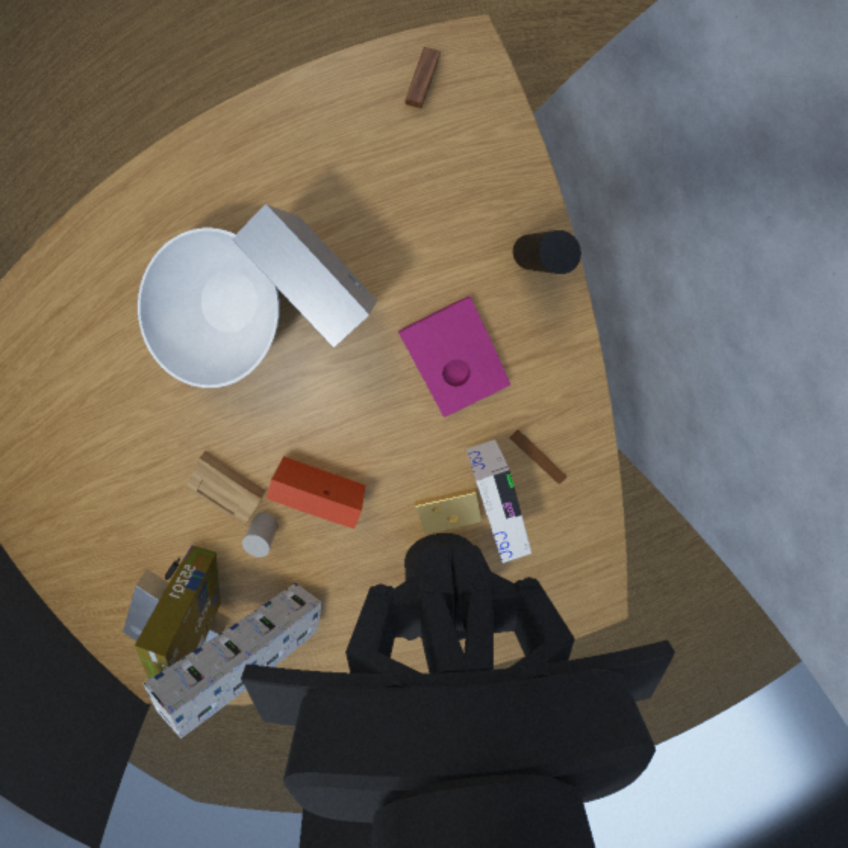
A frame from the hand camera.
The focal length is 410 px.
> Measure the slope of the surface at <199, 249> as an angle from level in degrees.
Roughly 57 deg
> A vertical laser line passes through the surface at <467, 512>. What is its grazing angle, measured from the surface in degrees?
Roughly 90 deg
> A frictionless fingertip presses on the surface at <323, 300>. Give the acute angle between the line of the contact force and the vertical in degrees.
Roughly 0 deg
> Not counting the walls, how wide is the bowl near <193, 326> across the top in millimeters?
Roughly 123 mm
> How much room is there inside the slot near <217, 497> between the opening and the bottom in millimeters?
Roughly 4 mm
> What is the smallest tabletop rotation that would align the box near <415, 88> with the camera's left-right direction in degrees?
Roughly 74 deg
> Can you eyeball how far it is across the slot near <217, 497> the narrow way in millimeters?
Roughly 18 mm
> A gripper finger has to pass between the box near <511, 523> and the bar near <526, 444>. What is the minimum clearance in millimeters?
Roughly 14 mm
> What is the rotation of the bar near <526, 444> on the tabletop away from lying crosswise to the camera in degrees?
Roughly 43 deg
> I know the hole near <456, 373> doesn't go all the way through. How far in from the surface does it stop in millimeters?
Roughly 11 mm
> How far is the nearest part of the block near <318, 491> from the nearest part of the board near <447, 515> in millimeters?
Roughly 54 mm
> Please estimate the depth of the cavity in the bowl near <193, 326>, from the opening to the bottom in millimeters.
Roughly 53 mm
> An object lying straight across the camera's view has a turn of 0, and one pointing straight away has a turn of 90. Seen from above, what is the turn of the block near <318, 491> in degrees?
Roughly 23 deg
